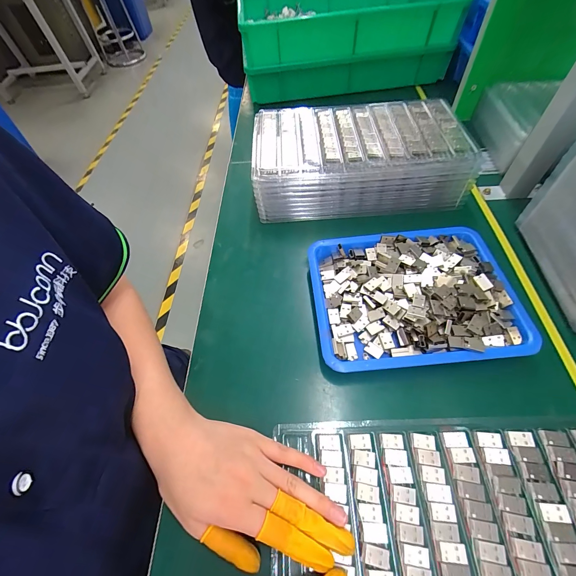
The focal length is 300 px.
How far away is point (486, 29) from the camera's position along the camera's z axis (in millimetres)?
471

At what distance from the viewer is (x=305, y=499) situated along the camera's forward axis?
0.23m

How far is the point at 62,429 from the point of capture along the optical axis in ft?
0.60

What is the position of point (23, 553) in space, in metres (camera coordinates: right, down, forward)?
(-0.138, 0.139, 0.154)

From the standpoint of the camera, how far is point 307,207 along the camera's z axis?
42.8cm

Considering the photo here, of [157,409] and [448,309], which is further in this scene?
[448,309]

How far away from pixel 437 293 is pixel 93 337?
0.32 meters

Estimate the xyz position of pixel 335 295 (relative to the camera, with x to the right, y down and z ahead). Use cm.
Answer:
(5.5, 0.9, 34.2)

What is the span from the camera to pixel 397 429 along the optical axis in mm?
274

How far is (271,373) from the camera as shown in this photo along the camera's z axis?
0.32m

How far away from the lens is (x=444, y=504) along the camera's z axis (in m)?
0.24

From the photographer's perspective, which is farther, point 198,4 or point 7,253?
point 198,4

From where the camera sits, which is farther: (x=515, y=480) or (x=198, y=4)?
(x=198, y=4)

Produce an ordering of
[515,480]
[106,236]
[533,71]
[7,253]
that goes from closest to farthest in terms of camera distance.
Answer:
[7,253] < [515,480] < [106,236] < [533,71]

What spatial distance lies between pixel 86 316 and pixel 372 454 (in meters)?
0.26

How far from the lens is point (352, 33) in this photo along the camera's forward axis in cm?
58.2

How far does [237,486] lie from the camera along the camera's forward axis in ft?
0.75

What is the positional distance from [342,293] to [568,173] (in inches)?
10.99

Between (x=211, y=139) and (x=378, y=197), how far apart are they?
193.9 cm

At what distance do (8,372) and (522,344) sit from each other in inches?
15.91

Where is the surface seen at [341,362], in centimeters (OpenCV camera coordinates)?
(5.3, 7.4, 29.4)

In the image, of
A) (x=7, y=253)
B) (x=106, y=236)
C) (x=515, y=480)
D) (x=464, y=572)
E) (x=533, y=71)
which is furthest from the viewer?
(x=533, y=71)

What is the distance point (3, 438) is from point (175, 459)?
12.0 cm
